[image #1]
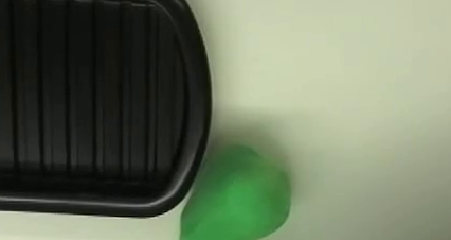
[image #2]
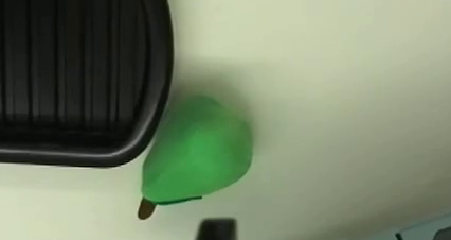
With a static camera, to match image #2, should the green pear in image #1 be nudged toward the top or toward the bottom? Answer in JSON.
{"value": "toward the top"}
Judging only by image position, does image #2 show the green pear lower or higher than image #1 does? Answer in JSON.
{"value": "higher"}
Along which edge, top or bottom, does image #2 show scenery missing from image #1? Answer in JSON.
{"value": "bottom"}
